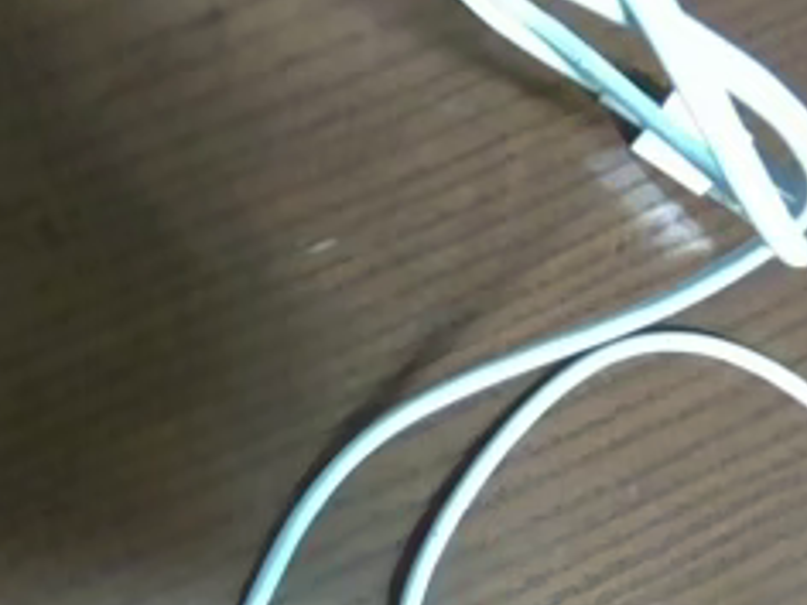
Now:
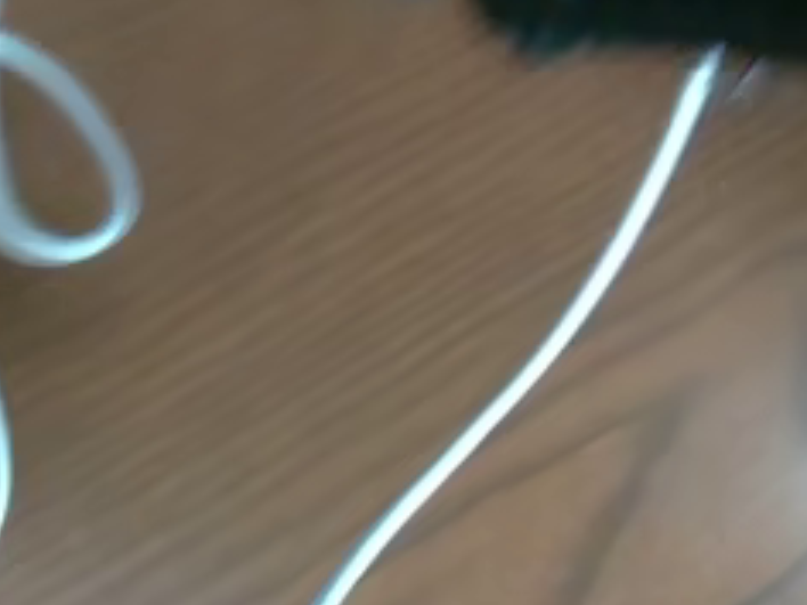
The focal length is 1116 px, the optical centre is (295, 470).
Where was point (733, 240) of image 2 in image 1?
out of view
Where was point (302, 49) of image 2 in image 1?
out of view
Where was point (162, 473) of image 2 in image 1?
[758, 547]
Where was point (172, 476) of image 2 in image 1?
[769, 553]
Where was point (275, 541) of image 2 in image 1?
out of view
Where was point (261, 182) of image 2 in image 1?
out of view
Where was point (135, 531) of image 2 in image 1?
out of view
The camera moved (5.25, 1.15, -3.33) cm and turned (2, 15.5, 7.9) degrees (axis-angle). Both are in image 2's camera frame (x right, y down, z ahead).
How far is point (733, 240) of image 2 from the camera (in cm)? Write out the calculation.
In image 1: out of view, so can't triangulate
Depth by eye ≈ 31.0 cm
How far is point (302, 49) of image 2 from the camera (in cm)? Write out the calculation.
In image 1: out of view, so can't triangulate
Depth by eye ≈ 24.8 cm
